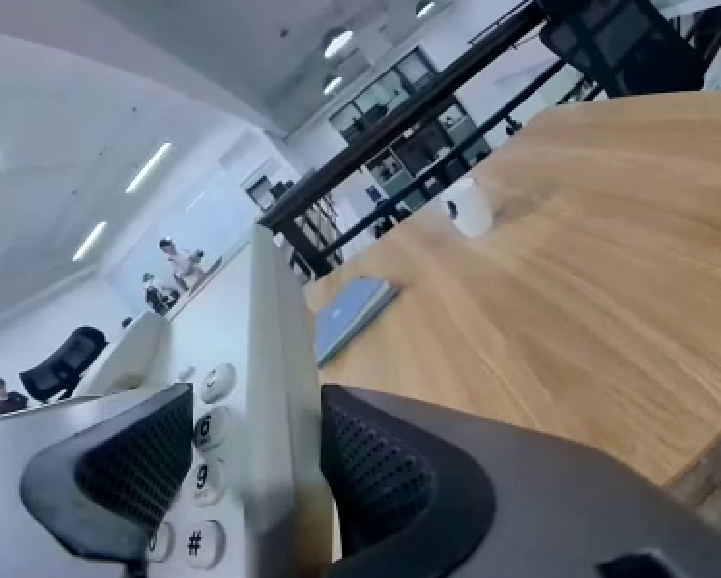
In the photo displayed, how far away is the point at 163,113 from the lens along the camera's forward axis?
11.184 feet

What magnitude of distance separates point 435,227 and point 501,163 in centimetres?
26.6

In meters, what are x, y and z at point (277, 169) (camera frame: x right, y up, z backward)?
(-1.460, 2.215, -4.968)

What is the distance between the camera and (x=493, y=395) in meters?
0.326

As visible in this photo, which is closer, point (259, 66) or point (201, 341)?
point (201, 341)

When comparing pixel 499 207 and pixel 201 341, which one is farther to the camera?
pixel 499 207

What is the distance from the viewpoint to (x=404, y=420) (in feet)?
0.283

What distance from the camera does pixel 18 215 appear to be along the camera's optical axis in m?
2.237

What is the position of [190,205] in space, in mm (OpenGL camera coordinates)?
(-3151, 1536, -4716)

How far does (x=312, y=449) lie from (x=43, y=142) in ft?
14.545

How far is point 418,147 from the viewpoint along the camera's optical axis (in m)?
6.381

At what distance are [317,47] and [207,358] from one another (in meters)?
6.062

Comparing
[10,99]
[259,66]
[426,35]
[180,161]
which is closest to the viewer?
[10,99]

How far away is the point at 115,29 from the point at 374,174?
6210mm

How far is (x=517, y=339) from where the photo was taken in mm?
361

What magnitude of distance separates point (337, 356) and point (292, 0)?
4.722 meters

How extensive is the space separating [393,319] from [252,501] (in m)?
0.484

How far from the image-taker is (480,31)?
481.4cm

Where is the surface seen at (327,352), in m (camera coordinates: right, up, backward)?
(-0.058, -0.121, -0.558)

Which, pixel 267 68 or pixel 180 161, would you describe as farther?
pixel 180 161

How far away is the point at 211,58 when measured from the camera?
112.79 inches

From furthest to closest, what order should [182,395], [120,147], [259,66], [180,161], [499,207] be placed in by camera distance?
[180,161] > [259,66] > [120,147] > [499,207] > [182,395]

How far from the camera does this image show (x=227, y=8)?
226.6 cm
